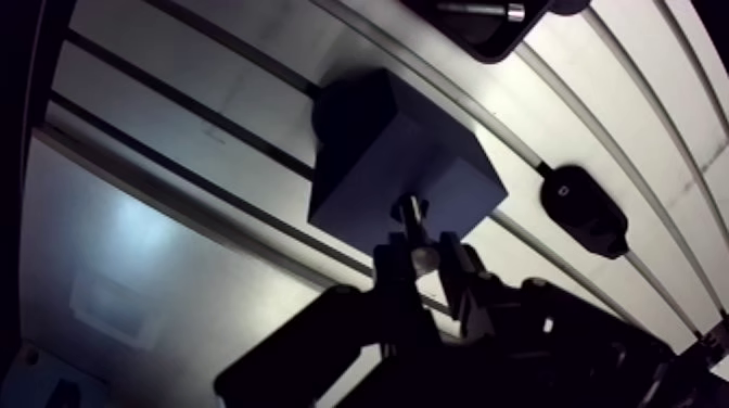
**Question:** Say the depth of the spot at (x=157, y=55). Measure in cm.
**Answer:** 22.6 cm.

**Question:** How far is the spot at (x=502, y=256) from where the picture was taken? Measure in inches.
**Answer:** 12.6 in.

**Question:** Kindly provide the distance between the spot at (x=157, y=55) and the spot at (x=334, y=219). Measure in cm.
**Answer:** 15.1 cm.

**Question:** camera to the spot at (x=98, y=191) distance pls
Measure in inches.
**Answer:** 10.6 in.

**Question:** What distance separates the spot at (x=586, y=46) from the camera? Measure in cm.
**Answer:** 22.0 cm.

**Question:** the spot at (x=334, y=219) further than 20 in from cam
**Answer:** No.

